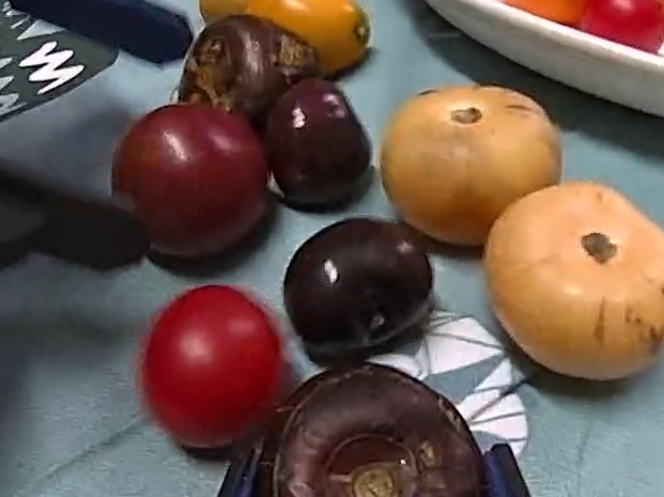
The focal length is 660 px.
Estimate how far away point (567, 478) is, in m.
0.13
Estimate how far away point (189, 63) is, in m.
0.18
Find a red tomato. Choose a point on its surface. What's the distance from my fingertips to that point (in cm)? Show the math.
Where the fingertips would meet: pixel (383, 480), depth ≈ 12.9 cm
Red tomato: pixel (211, 361), depth ≈ 11.4 cm
Forward = object depth - fingertip depth = 11.4 - 12.9 = -1.5 cm
Right of the fingertips ≈ -3.1 cm
Down from the fingertips ≈ -2.5 cm
Distance = sqrt(forward^2 + right^2 + down^2) = sqrt((-1.5)^2 + (-3.1)^2 + (-2.5)^2) = 4.3 cm
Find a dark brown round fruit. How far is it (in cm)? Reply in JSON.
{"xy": [370, 481], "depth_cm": 10.7}
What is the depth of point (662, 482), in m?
0.12
